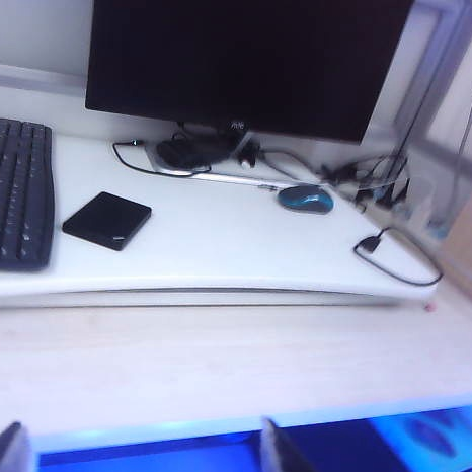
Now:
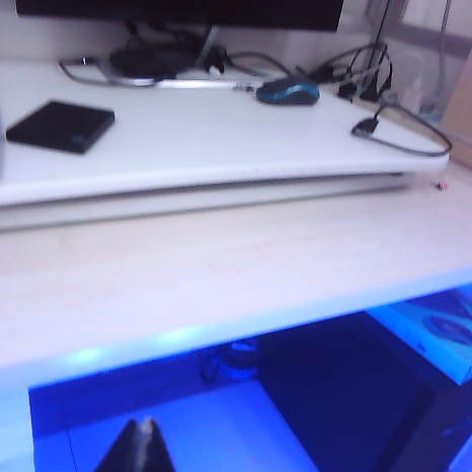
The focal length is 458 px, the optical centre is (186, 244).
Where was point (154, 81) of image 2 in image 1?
[191, 173]
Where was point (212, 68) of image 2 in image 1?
[244, 161]
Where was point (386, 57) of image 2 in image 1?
[405, 169]
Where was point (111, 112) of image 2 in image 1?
[149, 209]
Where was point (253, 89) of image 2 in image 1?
[277, 189]
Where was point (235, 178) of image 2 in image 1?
[243, 286]
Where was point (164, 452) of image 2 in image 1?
on the gripper
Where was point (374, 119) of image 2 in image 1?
[377, 237]
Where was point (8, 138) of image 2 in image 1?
[63, 229]
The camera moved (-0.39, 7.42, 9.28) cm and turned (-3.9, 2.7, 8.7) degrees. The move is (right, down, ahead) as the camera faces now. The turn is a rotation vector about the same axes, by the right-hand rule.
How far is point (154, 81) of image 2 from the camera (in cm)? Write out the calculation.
Match in image 1: (191, 173)
Lens distortion: small
Without the rotation = (191, 173) rotated by (3.9, -2.7, -8.7) degrees = (156, 142)
Parallax in y = 142 - 81 = 61 px
Pixels from centre = 142 - 244 = -102 px
Depth = (focal length * move down - pixels from centre * move ahead) / parallax = (458 * 7.42 - (-102) * 9.28) / 61 = (3398.36 - (-946.56)) / 61 = 4344.92 / 61 = 71.2 cm
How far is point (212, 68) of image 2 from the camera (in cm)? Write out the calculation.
Match in image 1: (244, 161)
Lens distortion: small
Without the rotation = (244, 161) rotated by (3.9, -2.7, -8.7) degrees = (207, 123)
Parallax in y = 123 - 68 = 55 px
Pixels from centre = 123 - 244 = -121 px
Depth = (focal length * move down - pixels from centre * move ahead) / parallax = (458 * 7.42 - (-121) * 9.28) / 55 = (3398.36 - (-1122.88)) / 55 = 4521.24 / 55 = 82.2 cm
